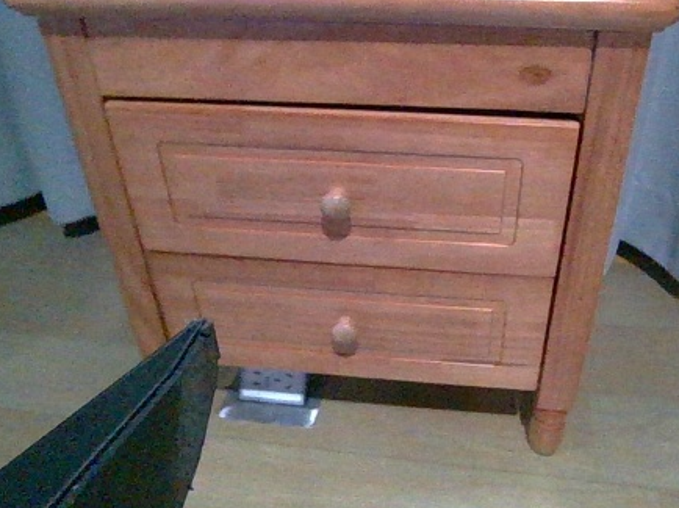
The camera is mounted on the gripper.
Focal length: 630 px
- distance from fingertips to the drawer near <340, 189>, in inches?
- About 16.4in
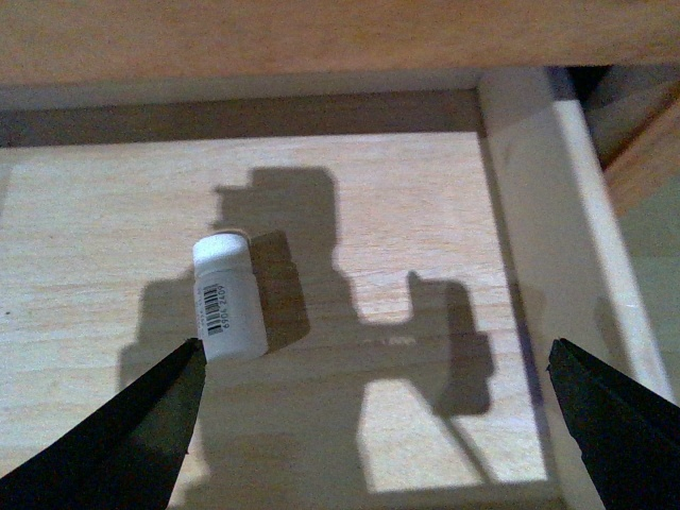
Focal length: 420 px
- distance from fingertips to the bottle near <227, 294>, in inches?
- About 4.2in
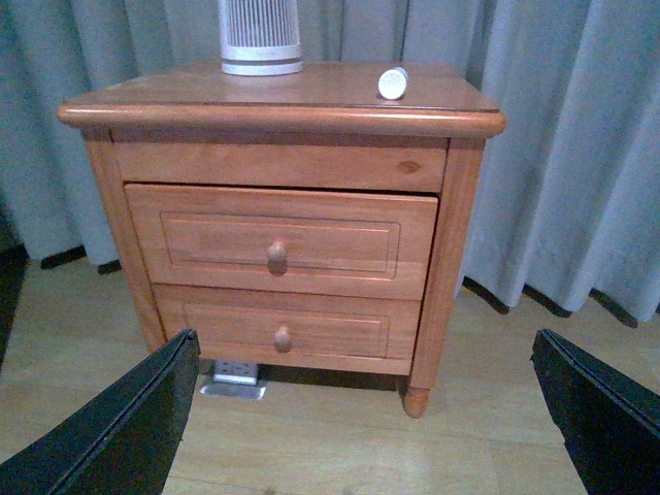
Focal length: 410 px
- distance from fingertips to the nightstand, in inches?
- About 15.6in
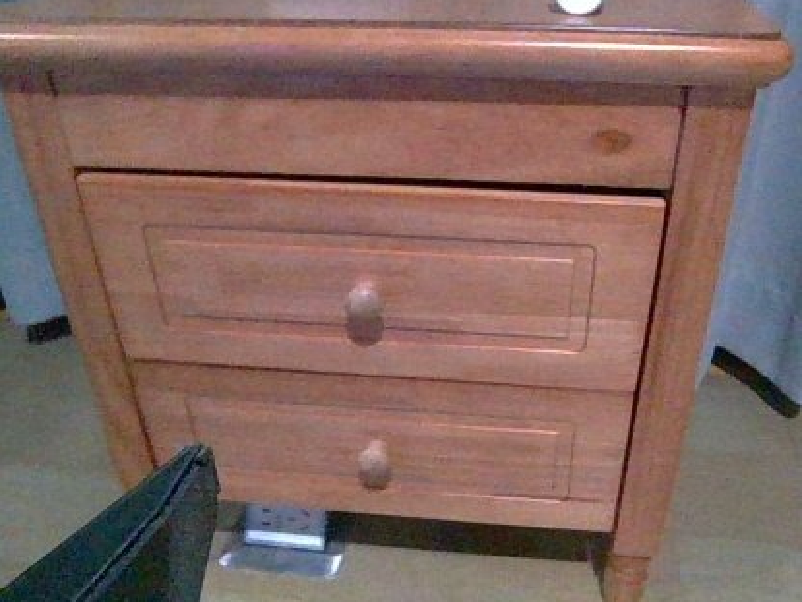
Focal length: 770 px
- distance from fingertips to the nightstand near <696, 217>, in inches?
- About 15.7in
